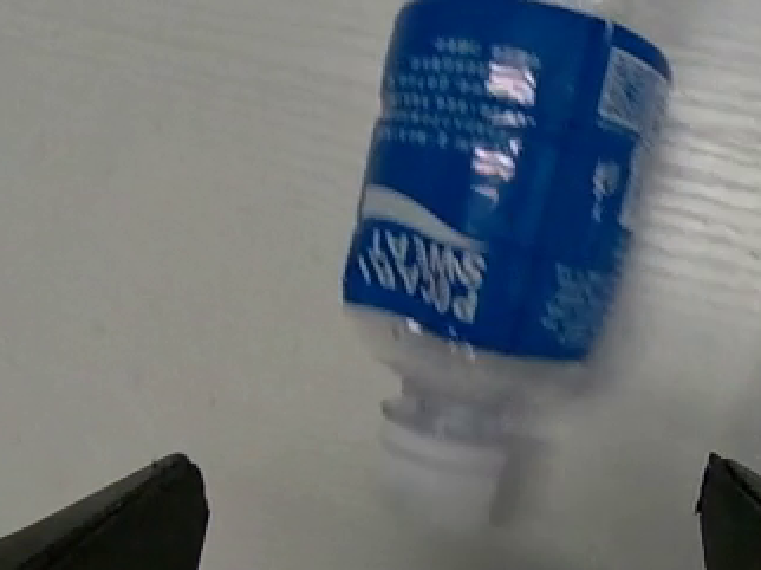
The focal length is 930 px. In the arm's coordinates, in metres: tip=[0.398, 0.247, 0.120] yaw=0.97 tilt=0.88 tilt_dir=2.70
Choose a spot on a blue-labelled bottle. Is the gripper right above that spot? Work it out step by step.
Blue-labelled bottle: at (514, 225)
Going straight down, the gripper lands at: (538, 430)
Gap right in the picture ≈ 0.004 m
Gap up in the picture ≈ 0.046 m
Picture right, in the arm's axes = (cos(yaw), sin(yaw)) = (cos(0.97), sin(0.97)) = (0.565, 0.825)
Picture up, in the arm's axes = (-sin(yaw), cos(yaw)) = (-0.825, 0.565)
Move = gap right × picture right + gap up × picture up = 0.004 × (0.565, 0.825) + 0.046 × (-0.825, 0.565) = (-0.036, 0.029) m
New position = tip + move = (0.398, 0.247) + (-0.036, 0.029) = (0.362, 0.276) m
Distance to move = √((-0.036)² + 0.029²) = 0.046 m
Lined up (within 0.02 m)? 0.046 ≥ 0.02, so no
